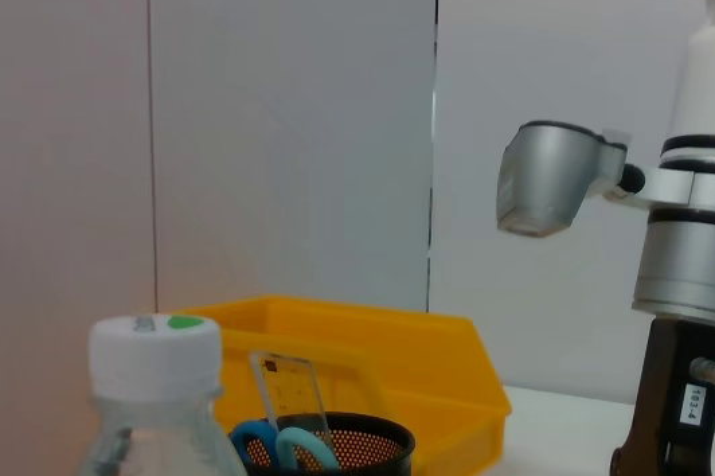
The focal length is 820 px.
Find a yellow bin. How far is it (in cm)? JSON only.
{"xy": [417, 370], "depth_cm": 59.5}
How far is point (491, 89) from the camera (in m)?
0.864
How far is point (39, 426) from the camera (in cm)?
48.8
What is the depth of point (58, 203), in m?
0.486
